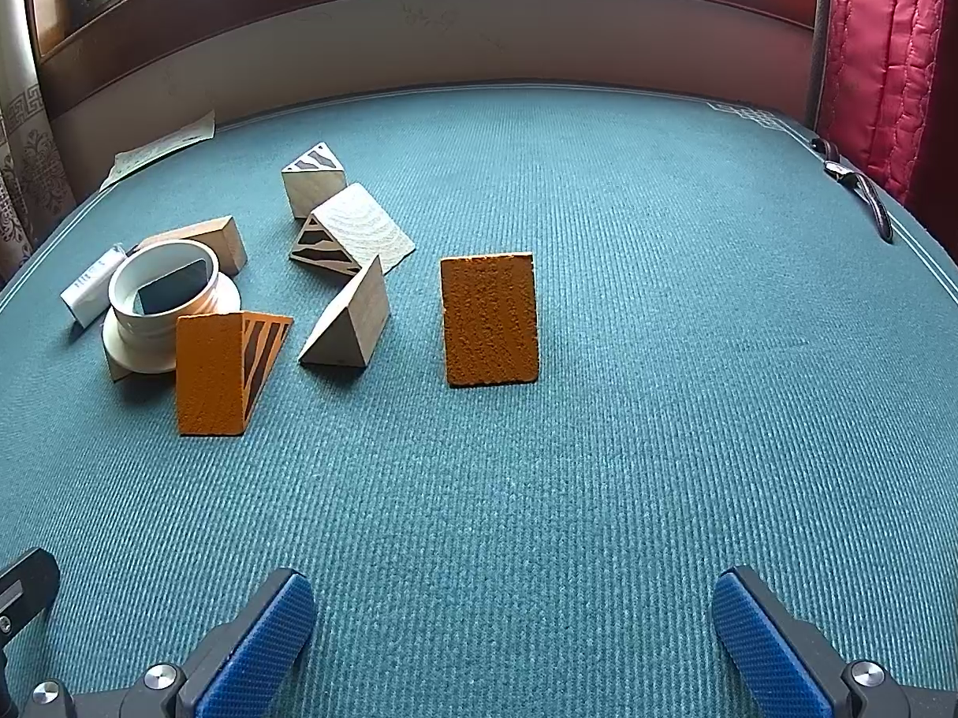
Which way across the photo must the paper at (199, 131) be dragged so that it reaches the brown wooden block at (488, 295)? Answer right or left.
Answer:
right
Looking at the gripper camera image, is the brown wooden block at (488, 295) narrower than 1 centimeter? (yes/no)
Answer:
no
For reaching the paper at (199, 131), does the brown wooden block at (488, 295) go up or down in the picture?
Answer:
up
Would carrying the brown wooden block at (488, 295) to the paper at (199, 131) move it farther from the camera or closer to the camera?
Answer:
farther
